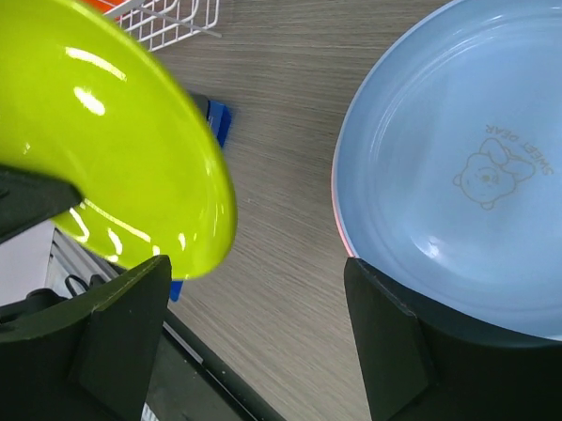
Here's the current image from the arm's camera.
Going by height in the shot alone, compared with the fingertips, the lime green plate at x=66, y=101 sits higher.
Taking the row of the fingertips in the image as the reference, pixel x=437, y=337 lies below it.
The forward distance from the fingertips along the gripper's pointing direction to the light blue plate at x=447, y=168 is 9.7 cm.
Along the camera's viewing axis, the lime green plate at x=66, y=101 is 16.5 cm out.
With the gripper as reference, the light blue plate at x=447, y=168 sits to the right.
